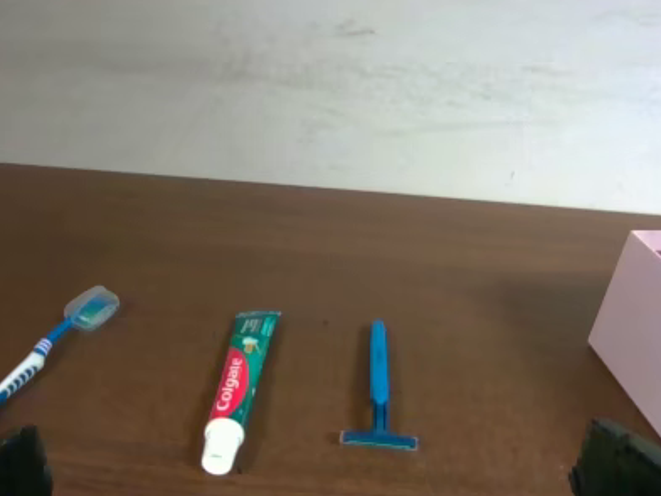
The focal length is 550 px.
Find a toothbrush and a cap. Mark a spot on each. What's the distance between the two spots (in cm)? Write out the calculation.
Toothbrush: pixel (86, 313), depth ≈ 38.3 cm
Cap: pixel (224, 434), depth ≈ 28.6 cm
Offset in the image plane ≈ 12.6 cm
Depth offset = 38.3 - 28.6 = 9.7 cm
Distance = sqrt(offset in the image plane^2 + depth offset^2) = sqrt(12.6^2 + 9.7^2) = 15.9 cm
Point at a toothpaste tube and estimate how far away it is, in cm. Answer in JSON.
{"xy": [254, 323], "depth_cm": 38.0}
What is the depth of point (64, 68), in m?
0.588
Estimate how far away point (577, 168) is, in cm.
59.0
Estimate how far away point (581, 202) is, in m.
0.611
